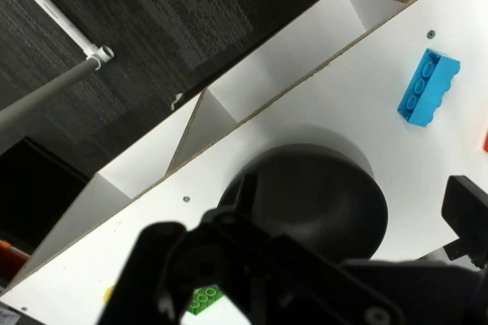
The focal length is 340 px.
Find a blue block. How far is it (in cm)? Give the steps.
Location: (438, 67)
Opposite edges: (411, 123), (444, 56)
Span in the image = √((444 − 411)² + (123 − 56)²) = 75 px
Actual span ≈ 6.6 cm
Distance from the camera = focal length × actual span ÷ span in the image = 340 × 6.6 ÷ 75 = 29.9 cm
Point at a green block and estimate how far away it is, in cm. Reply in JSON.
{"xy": [206, 296], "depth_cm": 44.0}
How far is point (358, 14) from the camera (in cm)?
57.2
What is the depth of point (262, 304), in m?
0.10
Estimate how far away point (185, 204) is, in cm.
39.0
